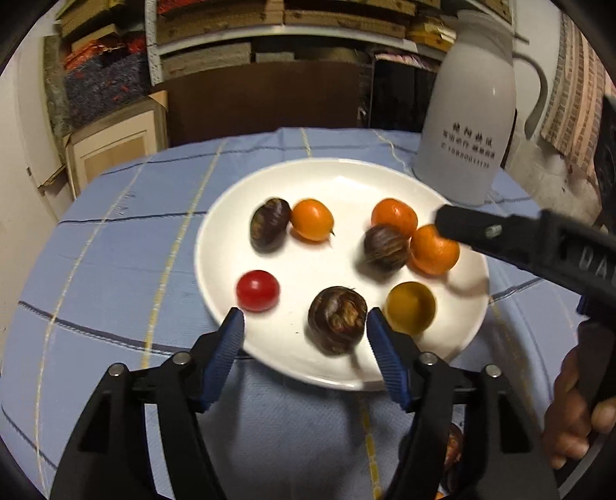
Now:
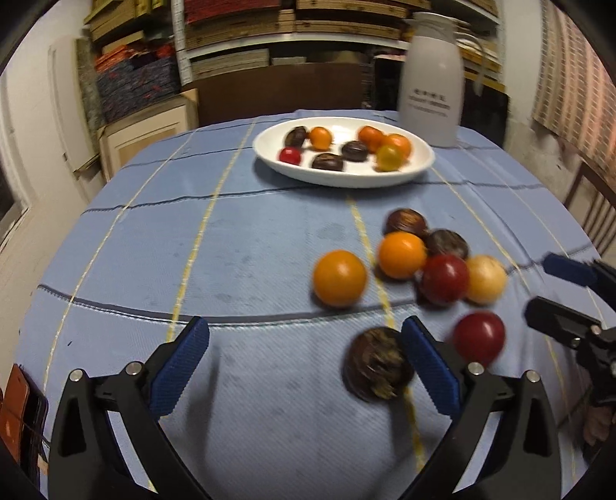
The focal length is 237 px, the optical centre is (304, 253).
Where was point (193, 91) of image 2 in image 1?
[163, 94]
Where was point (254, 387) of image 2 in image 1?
out of view
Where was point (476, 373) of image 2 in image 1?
on the gripper
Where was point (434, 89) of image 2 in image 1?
[479, 128]
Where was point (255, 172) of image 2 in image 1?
hidden
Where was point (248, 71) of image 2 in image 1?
[226, 69]
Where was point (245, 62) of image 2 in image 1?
[223, 58]
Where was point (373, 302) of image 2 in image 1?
out of view
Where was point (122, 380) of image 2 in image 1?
on the gripper
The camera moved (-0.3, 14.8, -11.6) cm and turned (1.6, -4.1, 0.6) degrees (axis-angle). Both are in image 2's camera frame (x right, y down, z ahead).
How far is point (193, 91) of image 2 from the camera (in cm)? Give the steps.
Match in image 1: (163, 94)
Lens distortion: too large to triangulate
Depth by eye: about 84.1 cm
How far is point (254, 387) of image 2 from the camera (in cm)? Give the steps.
Match in image 1: out of view, so can't triangulate
Depth by eye: about 12.2 cm
